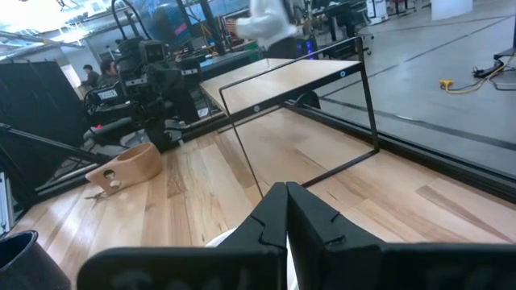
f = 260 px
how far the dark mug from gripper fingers 0.345 meters
